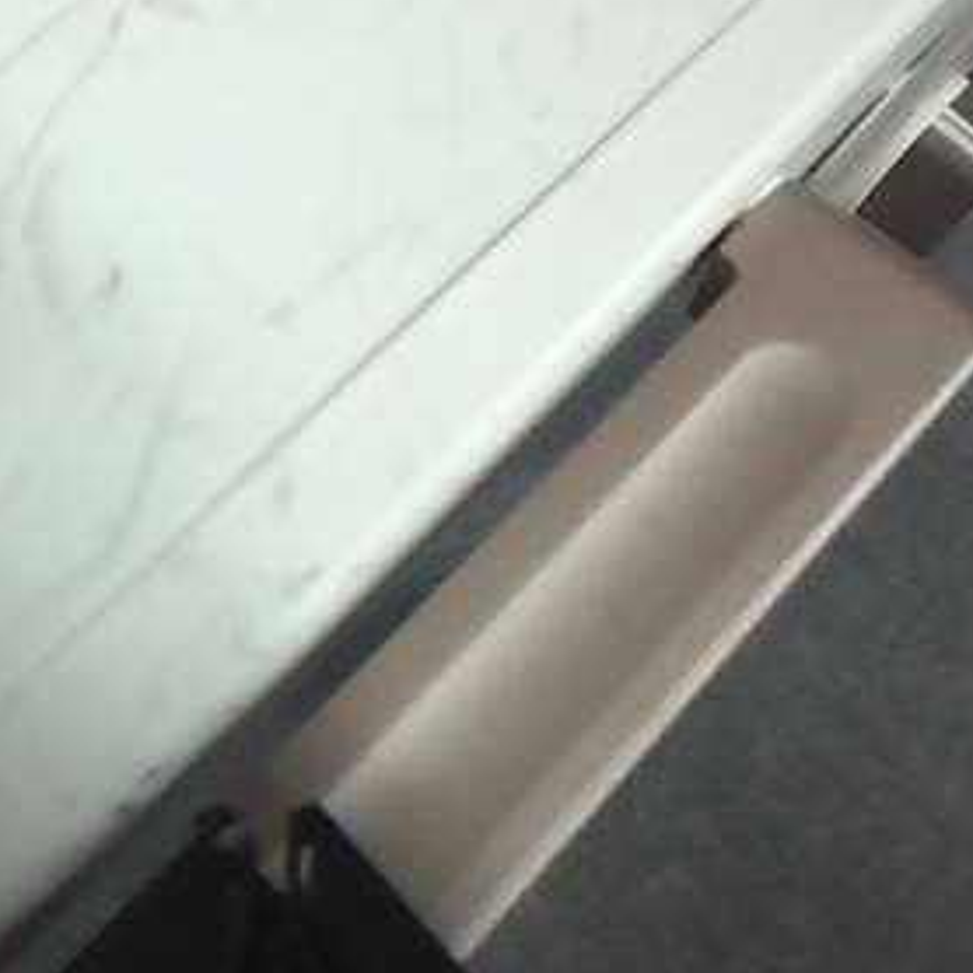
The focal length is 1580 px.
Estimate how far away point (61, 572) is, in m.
0.125
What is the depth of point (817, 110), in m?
0.151
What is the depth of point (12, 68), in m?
0.141
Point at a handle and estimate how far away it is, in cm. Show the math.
Location: (635, 586)
Edge pixels: (529, 494), (721, 663)
Size in the image = sqrt((721 - 529)^2 + (663 - 494)^2) = 256 px
True size: about 2.3 cm
Distance = focal length * true size / size in the image = 1580 * 2.3 / 256 = 14.2 cm
